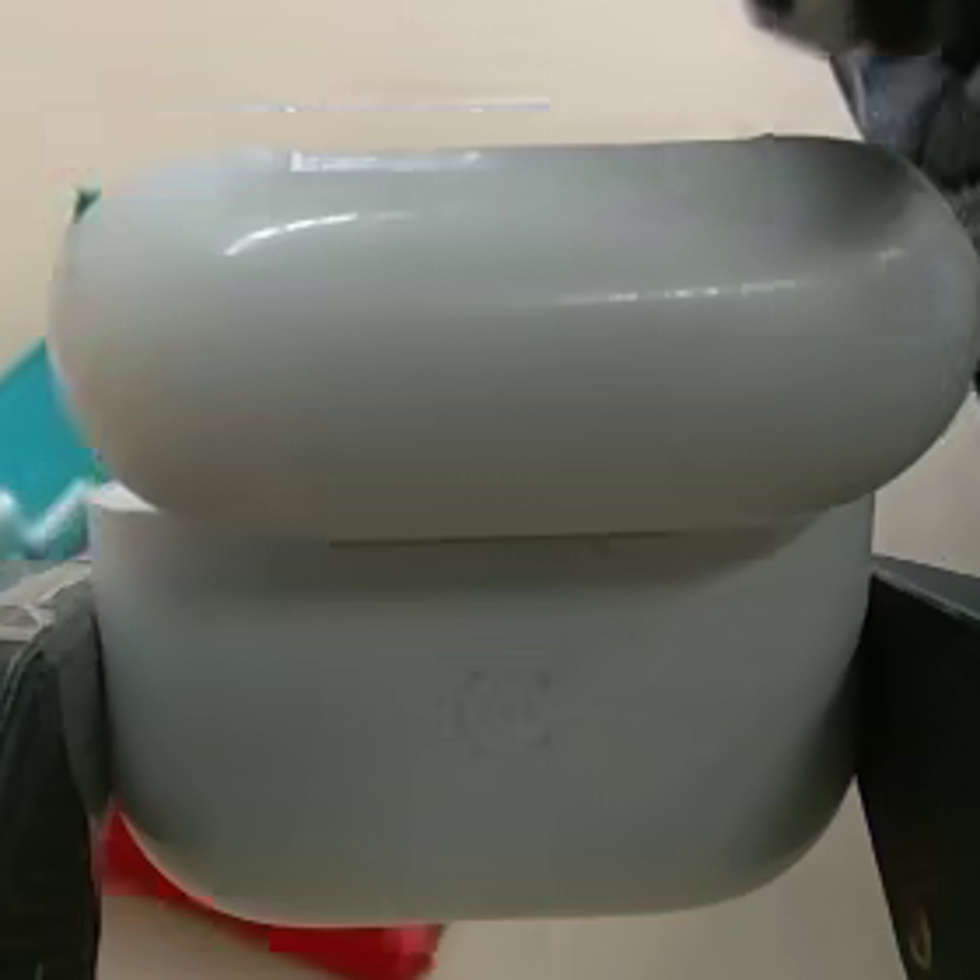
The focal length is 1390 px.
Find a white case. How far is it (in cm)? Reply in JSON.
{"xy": [502, 554], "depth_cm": 8.3}
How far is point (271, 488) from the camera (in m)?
0.07
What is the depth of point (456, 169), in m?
0.08
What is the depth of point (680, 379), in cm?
7.1
